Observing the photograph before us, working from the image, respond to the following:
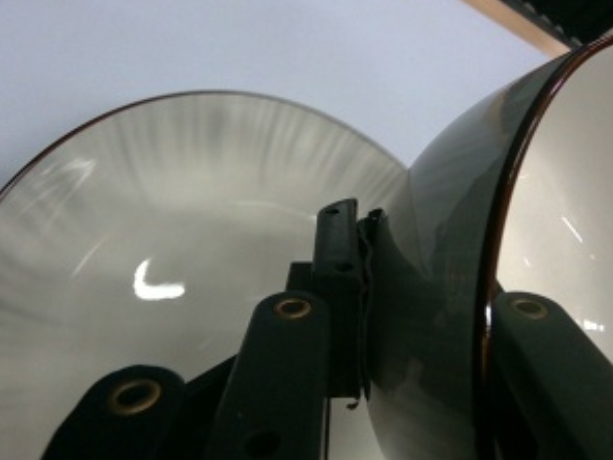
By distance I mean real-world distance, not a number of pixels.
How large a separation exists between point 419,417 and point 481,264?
1.14 inches

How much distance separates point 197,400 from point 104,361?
81 millimetres

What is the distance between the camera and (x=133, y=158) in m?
0.148

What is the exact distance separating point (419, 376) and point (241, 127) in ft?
0.398

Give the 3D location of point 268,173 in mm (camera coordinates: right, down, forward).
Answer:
(-15, -23, 182)

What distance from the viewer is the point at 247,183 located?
0.584 feet

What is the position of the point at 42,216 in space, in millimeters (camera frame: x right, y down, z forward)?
(-70, -4, 126)

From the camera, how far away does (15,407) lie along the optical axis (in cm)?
11.4

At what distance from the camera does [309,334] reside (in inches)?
2.68

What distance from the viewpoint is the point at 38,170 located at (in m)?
0.122

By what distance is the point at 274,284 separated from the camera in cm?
17.2

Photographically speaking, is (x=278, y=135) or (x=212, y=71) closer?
(x=278, y=135)

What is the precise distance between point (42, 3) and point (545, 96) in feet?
0.612

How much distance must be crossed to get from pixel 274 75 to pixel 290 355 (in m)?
0.188

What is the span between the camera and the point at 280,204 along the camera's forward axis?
18.4cm

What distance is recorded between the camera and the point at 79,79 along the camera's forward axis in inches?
6.82

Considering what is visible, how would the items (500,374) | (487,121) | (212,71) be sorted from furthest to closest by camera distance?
(212,71)
(487,121)
(500,374)

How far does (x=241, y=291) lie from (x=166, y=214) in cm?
3.7

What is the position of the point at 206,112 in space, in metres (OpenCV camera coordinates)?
(-0.035, -0.041, 0.160)

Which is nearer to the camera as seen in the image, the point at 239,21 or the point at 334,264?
the point at 334,264

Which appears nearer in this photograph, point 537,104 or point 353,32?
point 537,104

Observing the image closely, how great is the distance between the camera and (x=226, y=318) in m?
0.158

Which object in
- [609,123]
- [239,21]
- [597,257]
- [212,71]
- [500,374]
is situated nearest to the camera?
[500,374]
